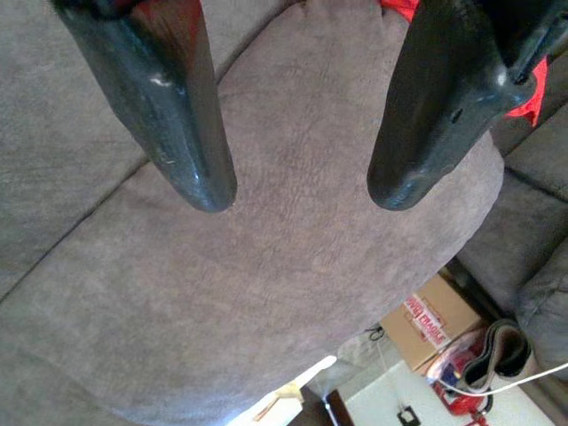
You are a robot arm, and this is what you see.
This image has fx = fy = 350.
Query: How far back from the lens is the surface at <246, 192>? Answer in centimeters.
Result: 26.2 centimeters
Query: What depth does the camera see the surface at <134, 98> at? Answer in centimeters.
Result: 5.8 centimeters
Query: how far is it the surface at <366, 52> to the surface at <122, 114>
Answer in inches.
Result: 8.9 inches
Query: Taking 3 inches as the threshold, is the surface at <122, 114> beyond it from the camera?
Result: no
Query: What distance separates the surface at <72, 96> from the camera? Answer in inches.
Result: 10.0 inches
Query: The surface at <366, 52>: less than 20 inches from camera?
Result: yes
